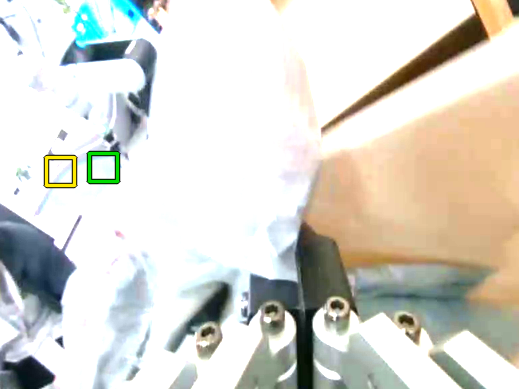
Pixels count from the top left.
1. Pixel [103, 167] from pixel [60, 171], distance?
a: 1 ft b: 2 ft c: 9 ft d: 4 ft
b
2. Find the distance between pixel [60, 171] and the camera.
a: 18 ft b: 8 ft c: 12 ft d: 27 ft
a
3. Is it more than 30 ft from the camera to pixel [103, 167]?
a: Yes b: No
b
